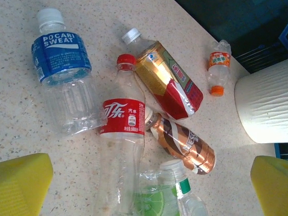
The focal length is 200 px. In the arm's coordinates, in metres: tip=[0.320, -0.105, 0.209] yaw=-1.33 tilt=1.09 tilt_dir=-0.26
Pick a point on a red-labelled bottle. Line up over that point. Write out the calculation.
Red-labelled bottle: at (123, 117)
Going straight down, the gripper lands at: (34, 172)
Error right in the picture: about 0.076 m
Error up in the picture: about 0.068 m
Picture right, in the arm's axes = (cos(yaw), sin(yaw)) = (cos(-1.33), sin(-1.33)) = (0.238, -0.971)
Picture up, in the arm's axes = (-sin(yaw), cos(yaw)) = (0.971, 0.238)
Move = error right * picture right + error up * picture up = 0.076 * (0.238, -0.971) + 0.068 * (0.971, 0.238) = (0.084, -0.058) m
Target = tip + move = (0.320, -0.105) + (0.084, -0.058) = (0.404, -0.163) m
Length of the move = sqrt(0.084^2 + (-0.058)^2) = 0.102 m
Already lined up (within 0.02 m)? 0.102 >= 0.02, so no
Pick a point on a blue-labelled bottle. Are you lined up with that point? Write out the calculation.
Blue-labelled bottle: at (62, 60)
Going straight down, the gripper lands at: (34, 172)
Error right in the picture: about -0.011 m, ignoring height (the point only appears right of the landing spot because of the viewpoint)
Error up in the picture: about 0.115 m
Picture right, in the arm's axes = (cos(yaw), sin(yaw)) = (cos(-1.33), sin(-1.33)) = (0.238, -0.971)
Picture up, in the arm's axes = (-sin(yaw), cos(yaw)) = (0.971, 0.238)
Move = error right * picture right + error up * picture up = -0.011 * (0.238, -0.971) + 0.115 * (0.971, 0.238) = (0.109, 0.038) m
Target = tip + move = (0.320, -0.105) + (0.109, 0.038) = (0.429, -0.067) m
Length of the move = sqrt(0.109^2 + 0.038^2) = 0.115 m
Lined up (within 0.02 m)? 0.115 >= 0.02, so no
